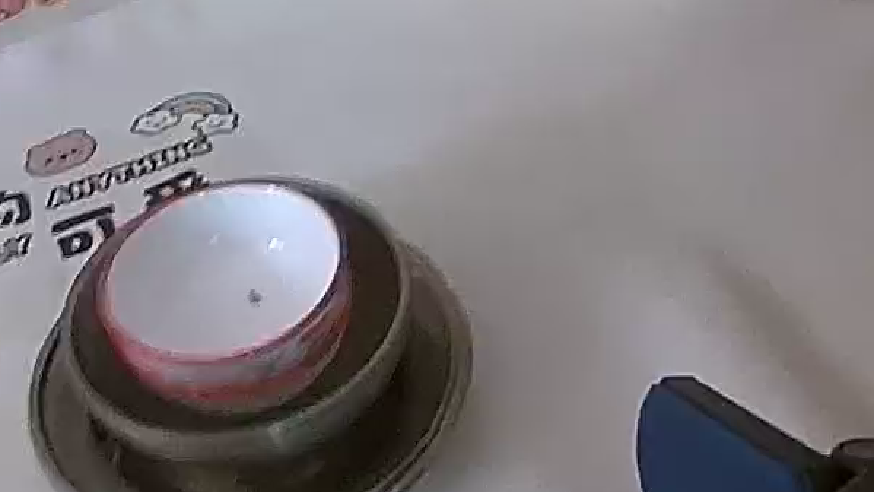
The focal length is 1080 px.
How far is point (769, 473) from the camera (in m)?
0.094
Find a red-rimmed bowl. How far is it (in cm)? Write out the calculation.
Location: (225, 298)
Endpoints: (95, 297), (349, 297)
Span in the image = 349 - 95 = 254 px
Real span ≈ 9.3 cm
Distance from the camera = focal length × real span / span in the image = 1080 × 9.3 / 254 = 39.5 cm
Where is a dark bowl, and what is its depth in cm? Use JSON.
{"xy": [129, 410], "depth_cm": 36.1}
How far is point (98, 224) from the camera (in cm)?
53.5
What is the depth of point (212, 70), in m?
0.628
